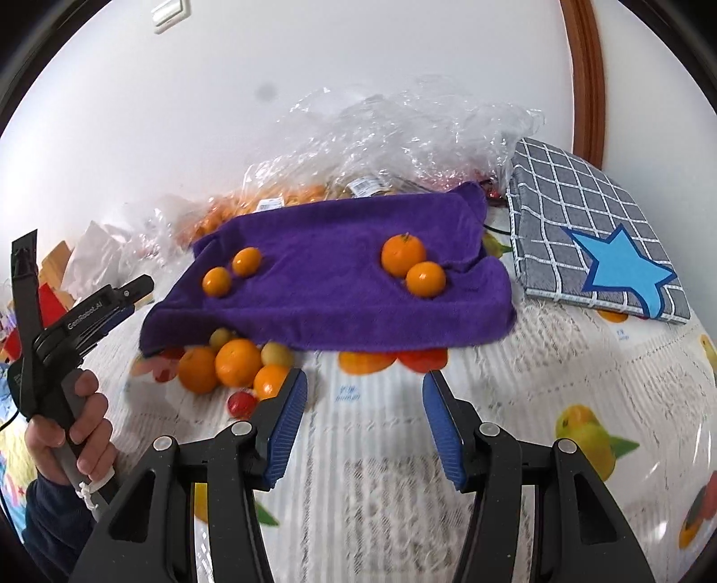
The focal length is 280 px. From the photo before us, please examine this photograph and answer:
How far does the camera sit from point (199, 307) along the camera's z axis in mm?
274

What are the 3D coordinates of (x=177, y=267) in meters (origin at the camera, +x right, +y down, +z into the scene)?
(-0.304, -0.060, 0.371)

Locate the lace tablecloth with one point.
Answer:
[516,395]

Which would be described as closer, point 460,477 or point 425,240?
point 460,477

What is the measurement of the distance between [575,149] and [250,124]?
26.91 inches

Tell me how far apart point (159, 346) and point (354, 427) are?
233 millimetres

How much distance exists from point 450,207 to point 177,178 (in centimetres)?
55.9

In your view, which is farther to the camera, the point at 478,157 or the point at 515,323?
the point at 478,157

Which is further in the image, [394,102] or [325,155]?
[325,155]

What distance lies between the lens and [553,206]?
27.4 cm

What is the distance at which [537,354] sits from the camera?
0.587 ft

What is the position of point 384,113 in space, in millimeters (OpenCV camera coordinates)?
(32, -304, 361)

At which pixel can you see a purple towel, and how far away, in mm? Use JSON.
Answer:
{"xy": [341, 274], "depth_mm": 279}

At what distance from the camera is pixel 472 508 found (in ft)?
0.372

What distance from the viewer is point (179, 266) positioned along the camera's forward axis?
1.221 ft

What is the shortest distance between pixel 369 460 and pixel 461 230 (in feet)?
0.816

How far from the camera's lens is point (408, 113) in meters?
0.313

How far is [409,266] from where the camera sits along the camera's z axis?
0.794 feet

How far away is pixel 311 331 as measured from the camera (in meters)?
0.206

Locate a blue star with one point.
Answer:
(626,263)
